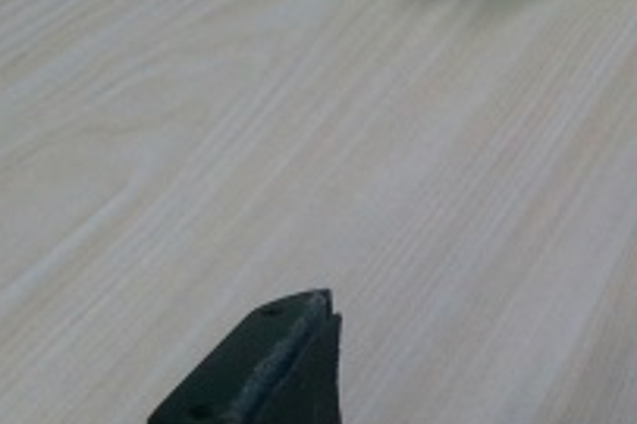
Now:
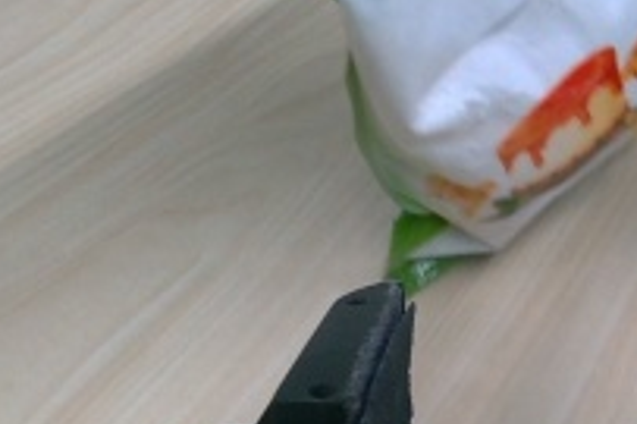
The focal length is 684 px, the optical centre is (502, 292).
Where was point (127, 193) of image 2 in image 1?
[40, 109]
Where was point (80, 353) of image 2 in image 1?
out of view
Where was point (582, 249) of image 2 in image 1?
[581, 163]
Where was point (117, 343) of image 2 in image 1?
[27, 285]
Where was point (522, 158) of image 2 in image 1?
moved
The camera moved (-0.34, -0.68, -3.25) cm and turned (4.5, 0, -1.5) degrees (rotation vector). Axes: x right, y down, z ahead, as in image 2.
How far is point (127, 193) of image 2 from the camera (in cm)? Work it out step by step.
Same point in image 1: (40, 109)
Lens distortion: small
Without the rotation = (40, 109) rotated by (-4.5, 0, 1.5) degrees = (53, 154)
Disparity in x = 53 − 127 = -74 px
Pixels from centre = 53 − 502 = -449 px
Depth = (focal length × move right − pixels from centre × move ahead) ÷ disparity = (684 × (-0.34) − (-449) × (-3.25)) ÷ (-74) = (-232.56 − 1459.25) ÷ (-74) = -1691.81 ÷ (-74) = 22.9 cm
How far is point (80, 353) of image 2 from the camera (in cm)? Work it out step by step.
Same point in image 1: out of view, so can't triangulate
Depth ≈ 19.0 cm
